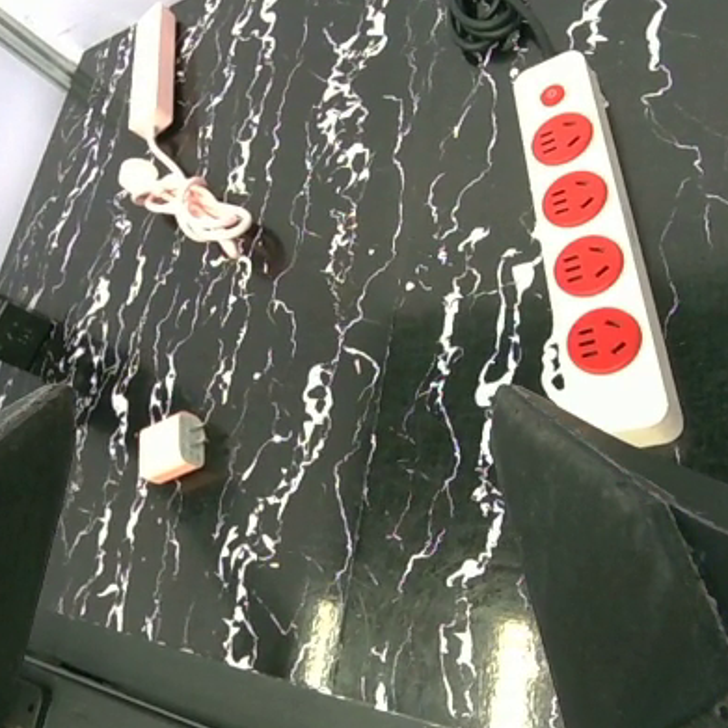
Q: Lateral shift needed to align the end effector with the power strip @ x=619, y=380, in centimeters?
A: With respect to the gripper tips, the lateral displacement of the power strip @ x=619, y=380 is 16.3 cm to the right.
Q: Distance the end effector must still advance to draw level with the power strip @ x=619, y=380, in centimeters?
A: The remaining forward travel before the fingers are even with the power strip @ x=619, y=380 is 12.0 cm.
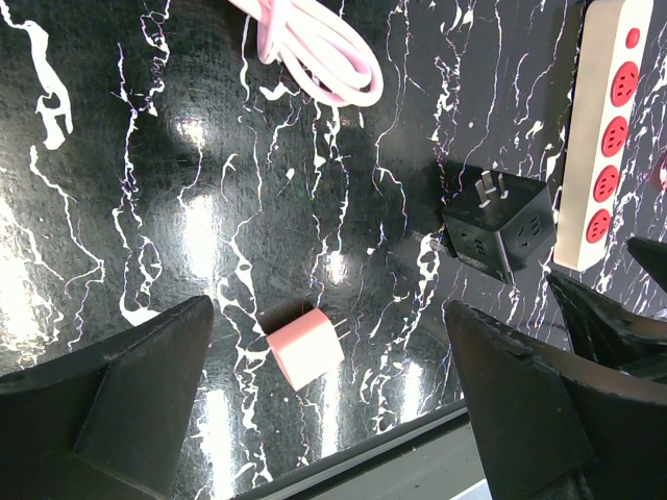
Q: Lateral shift needed to align the end effector with the small pink-and-white block @ x=306, y=349, in centimeters?
A: With respect to the gripper tips, the lateral displacement of the small pink-and-white block @ x=306, y=349 is 1.7 cm to the left.
Q: Distance the end effector must still advance to draw level with the black socket cube @ x=498, y=221, in centimeters?
A: The remaining forward travel before the fingers are even with the black socket cube @ x=498, y=221 is 12.3 cm.
